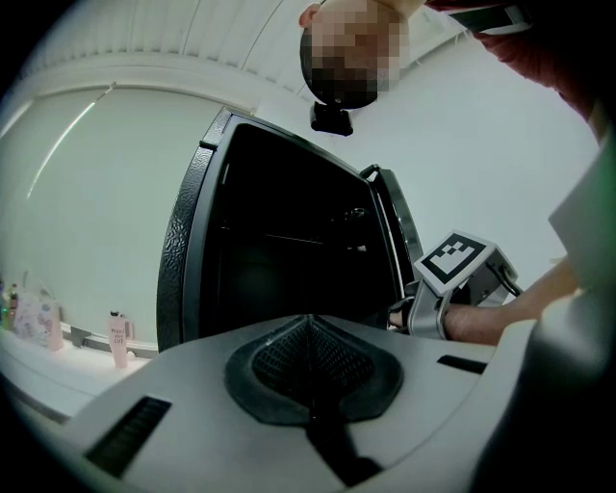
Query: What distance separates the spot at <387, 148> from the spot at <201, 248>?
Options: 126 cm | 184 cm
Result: 184 cm
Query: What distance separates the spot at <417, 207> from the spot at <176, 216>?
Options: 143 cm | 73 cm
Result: 143 cm
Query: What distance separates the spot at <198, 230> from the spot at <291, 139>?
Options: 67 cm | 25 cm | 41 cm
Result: 25 cm
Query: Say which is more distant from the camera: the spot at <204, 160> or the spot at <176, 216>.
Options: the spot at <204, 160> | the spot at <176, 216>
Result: the spot at <204, 160>
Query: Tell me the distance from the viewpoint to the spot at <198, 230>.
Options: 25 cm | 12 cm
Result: 12 cm
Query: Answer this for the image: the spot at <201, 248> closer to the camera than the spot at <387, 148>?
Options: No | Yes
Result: Yes
